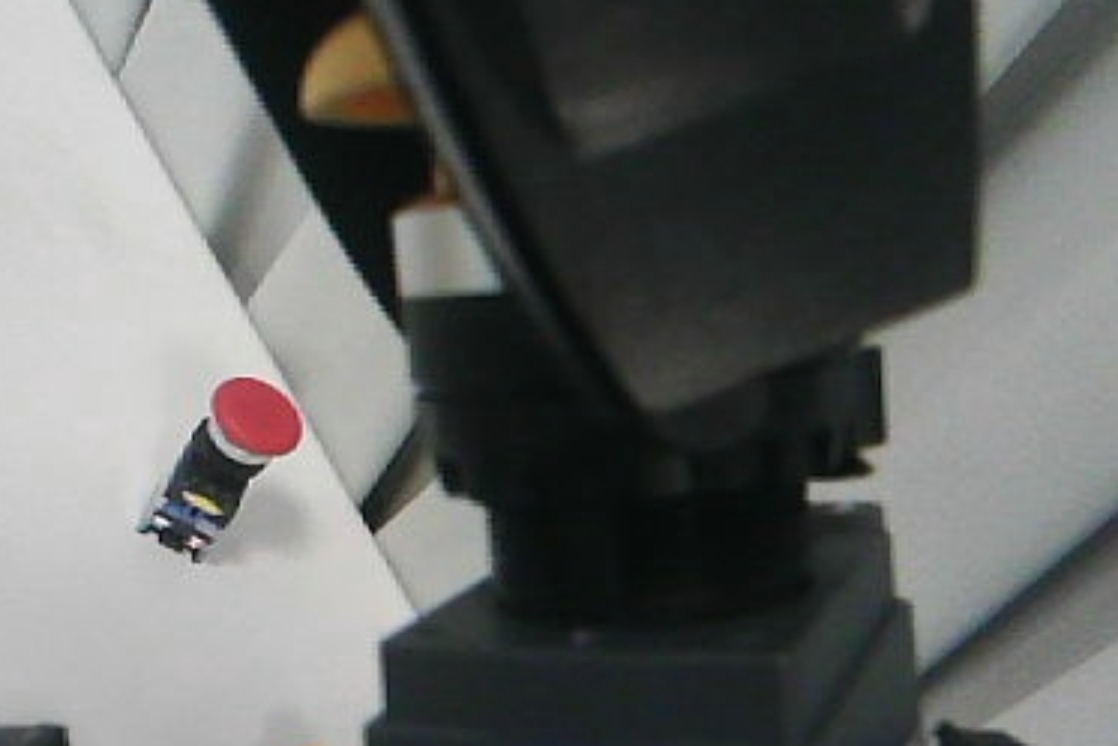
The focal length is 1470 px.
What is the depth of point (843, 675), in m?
0.092
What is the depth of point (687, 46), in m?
0.069
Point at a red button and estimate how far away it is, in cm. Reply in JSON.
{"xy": [259, 420], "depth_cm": 58.3}
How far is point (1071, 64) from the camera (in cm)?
46.4
